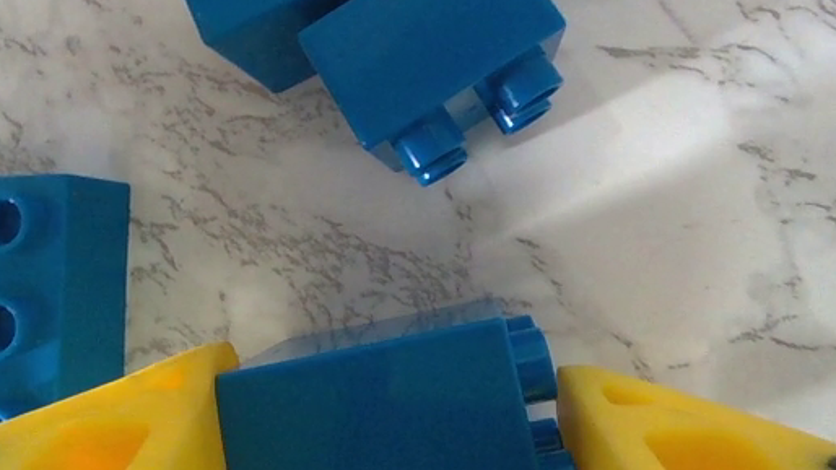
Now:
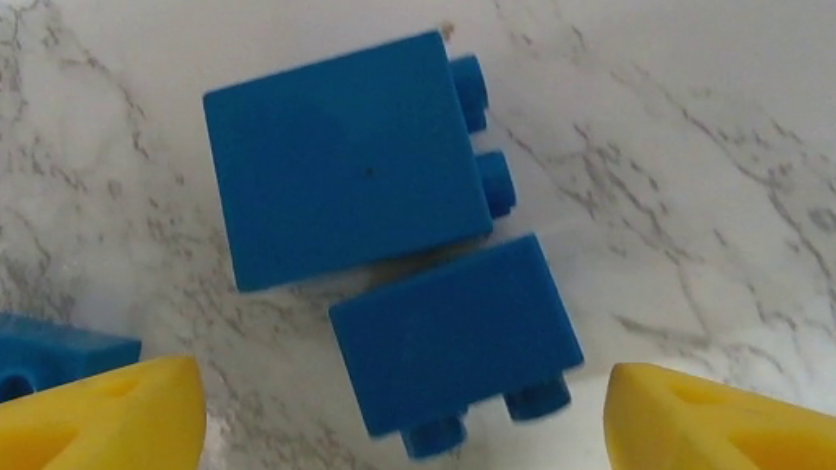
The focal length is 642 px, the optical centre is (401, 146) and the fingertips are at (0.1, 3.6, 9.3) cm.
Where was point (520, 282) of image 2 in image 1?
out of view
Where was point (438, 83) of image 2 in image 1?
out of view
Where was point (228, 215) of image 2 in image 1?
out of view
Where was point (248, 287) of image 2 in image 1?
[214, 31]
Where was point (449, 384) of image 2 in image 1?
[432, 72]
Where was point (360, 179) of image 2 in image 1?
out of view
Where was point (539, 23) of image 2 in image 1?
out of view
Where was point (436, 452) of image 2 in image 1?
[439, 161]
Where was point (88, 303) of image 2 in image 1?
[68, 160]
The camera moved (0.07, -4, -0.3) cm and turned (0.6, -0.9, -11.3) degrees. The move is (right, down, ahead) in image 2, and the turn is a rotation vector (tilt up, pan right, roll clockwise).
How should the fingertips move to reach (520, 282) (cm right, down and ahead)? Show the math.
Same point in image 1: out of view, so can't triangulate
Depth by eye ≈ 8.9 cm
Right of the camera = (x - centre x) * depth / focal length = (520 - 401) * 8.9 / 642 = 1.6 cm
Down from the camera = (y - centre y) * depth / focal length = (282 - 146) * 8.9 / 642 = 1.9 cm
From the fingertips = (right, down, depth) - fingertips = (1.6, 1.9, 8.9) - (0.1, 3.6, 9.3) = (1.5, -1.7, -0.4) cm
Would closing now pinch that exact spot? maybe
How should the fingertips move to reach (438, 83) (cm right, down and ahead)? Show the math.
Same point in image 1: out of view, so can't triangulate
Depth by eye ≈ 9.6 cm
Right of the camera = (x - centre x) * depth / focal length = (438 - 401) * 9.6 / 642 = 0.6 cm
Down from the camera = (y - centre y) * depth / focal length = (83 - 146) * 9.6 / 642 = -0.9 cm
From the fingertips = (right, down, depth) - fingertips = (0.6, -0.9, 9.6) - (0.1, 3.6, 9.3) = (0.5, -4.5, 0.3) cm
Would closing now pinch that exact spot? no
